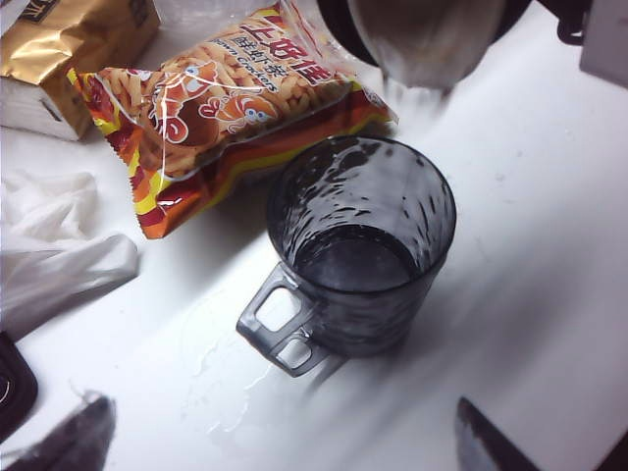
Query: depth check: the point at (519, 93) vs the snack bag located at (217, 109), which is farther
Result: I think the point at (519, 93).
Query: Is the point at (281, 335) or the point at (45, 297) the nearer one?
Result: Pretty sure it's the point at (281, 335).
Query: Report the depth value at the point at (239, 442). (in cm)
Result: Roughly 22.6 centimetres from the viewpoint.
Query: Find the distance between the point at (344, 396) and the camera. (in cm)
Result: About 23.5 centimetres.
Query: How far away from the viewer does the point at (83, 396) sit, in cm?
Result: 24.0 centimetres.
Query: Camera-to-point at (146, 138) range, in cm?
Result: Somewhere near 25.1 centimetres.
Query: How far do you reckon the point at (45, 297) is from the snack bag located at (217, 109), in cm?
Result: My estimate is 14.5 centimetres.
